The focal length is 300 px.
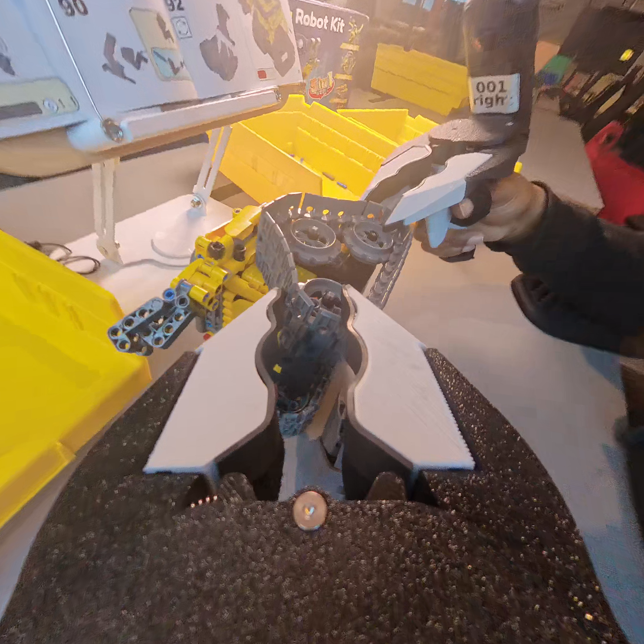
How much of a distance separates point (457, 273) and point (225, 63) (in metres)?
0.379

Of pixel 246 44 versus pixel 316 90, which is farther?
pixel 316 90

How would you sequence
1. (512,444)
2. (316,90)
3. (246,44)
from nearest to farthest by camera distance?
(512,444)
(246,44)
(316,90)

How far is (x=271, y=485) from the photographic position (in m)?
0.213

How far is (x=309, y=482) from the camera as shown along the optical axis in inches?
8.80

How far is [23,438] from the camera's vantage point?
0.668ft

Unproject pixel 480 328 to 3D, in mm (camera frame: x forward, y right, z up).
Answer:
(380, 200, -8)

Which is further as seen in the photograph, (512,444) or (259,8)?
(259,8)

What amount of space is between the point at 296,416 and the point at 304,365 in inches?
1.34

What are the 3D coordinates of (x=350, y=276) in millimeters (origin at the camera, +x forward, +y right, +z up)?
(195, 18, 29)

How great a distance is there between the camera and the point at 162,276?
32.7cm

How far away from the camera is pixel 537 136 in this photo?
0.956 m

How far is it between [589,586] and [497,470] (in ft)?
0.064

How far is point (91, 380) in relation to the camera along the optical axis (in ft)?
0.781

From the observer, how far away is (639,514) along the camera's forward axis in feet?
0.832

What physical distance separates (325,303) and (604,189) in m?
1.150

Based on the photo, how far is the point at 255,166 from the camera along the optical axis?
0.423 metres

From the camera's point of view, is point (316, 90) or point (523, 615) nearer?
point (523, 615)

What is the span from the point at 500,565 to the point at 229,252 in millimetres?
173

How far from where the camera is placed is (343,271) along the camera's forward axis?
0.633ft

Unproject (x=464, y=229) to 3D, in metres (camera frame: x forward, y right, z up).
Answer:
(0.284, 0.134, 0.087)

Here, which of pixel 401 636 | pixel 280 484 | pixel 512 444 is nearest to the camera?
pixel 401 636

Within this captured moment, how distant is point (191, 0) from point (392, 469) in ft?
1.076
